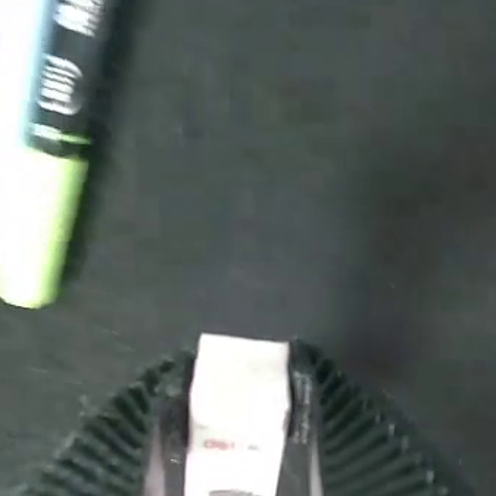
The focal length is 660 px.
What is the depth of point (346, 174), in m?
0.159
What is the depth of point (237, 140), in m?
0.156
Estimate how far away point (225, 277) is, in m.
0.171
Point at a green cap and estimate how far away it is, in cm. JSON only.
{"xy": [27, 258], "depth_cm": 16.0}
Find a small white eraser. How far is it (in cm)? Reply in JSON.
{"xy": [239, 398], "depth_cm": 12.2}
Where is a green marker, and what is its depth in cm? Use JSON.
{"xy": [43, 189], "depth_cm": 15.2}
